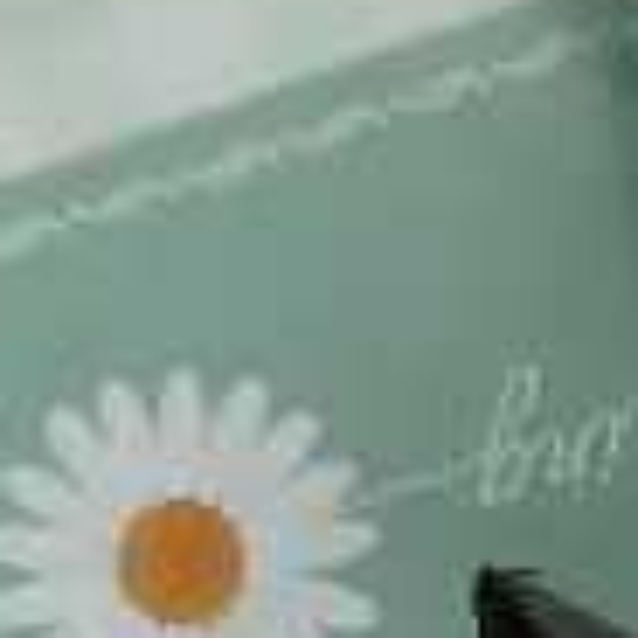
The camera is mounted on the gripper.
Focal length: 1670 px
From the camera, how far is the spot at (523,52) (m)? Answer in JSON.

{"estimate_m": 0.537}

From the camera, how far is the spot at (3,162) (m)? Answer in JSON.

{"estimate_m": 0.513}

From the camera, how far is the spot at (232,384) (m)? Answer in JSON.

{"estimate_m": 0.512}

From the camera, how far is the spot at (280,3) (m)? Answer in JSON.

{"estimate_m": 0.530}

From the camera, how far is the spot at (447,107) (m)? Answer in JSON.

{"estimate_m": 0.532}

